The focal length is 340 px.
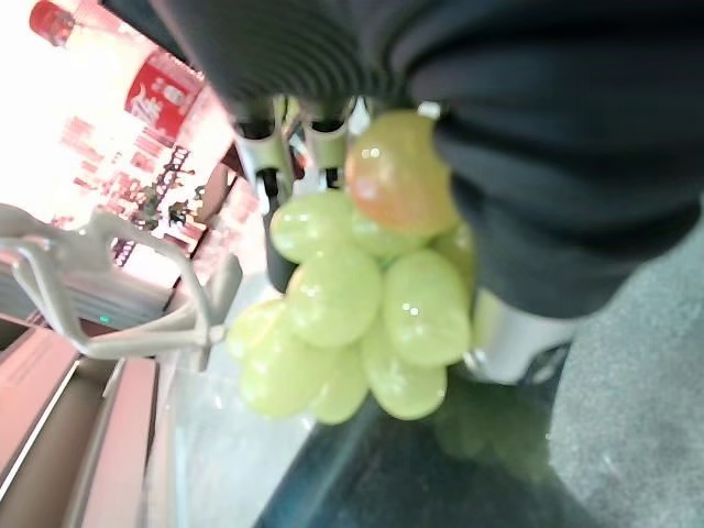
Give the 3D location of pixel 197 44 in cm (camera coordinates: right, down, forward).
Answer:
(-3.1, -4.7, 6.6)

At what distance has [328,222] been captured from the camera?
11.0 centimetres

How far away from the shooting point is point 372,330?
0.351 feet

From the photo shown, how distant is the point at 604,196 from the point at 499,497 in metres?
0.17

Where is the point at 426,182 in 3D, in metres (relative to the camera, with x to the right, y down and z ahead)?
(0.017, -0.027, 0.089)

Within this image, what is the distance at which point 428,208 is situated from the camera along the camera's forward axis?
9.2 cm

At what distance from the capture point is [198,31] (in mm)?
63

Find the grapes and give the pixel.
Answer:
(363, 308)

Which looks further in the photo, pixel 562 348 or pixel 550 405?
pixel 550 405

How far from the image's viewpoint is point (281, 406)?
4.12 inches

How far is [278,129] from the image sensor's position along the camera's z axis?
112 mm

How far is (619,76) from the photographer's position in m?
0.04

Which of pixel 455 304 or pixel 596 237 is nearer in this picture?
pixel 596 237

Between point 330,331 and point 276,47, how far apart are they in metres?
0.07

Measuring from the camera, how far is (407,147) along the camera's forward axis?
8.8 cm

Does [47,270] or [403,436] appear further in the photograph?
[47,270]

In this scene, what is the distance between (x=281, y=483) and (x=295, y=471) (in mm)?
15

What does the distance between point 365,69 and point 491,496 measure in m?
0.18
